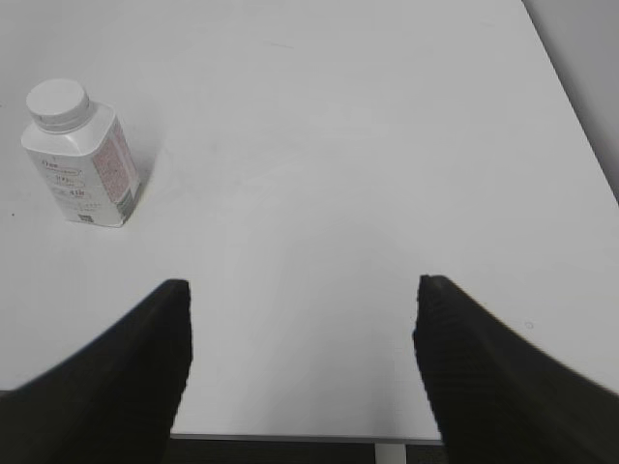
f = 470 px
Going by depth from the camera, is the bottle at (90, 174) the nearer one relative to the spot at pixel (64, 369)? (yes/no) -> no
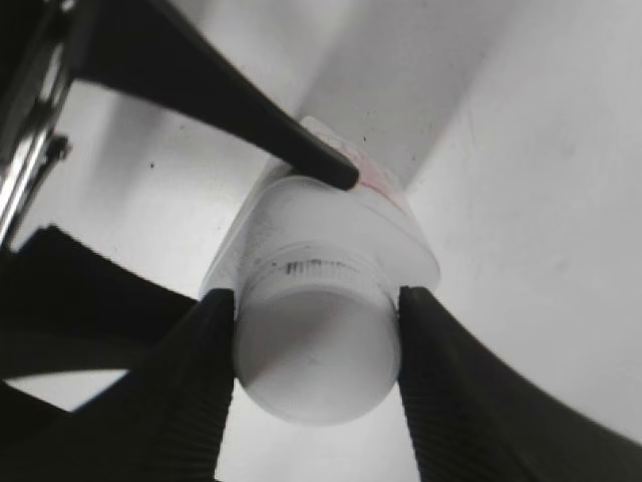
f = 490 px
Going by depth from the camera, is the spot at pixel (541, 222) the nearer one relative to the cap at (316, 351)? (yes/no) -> no
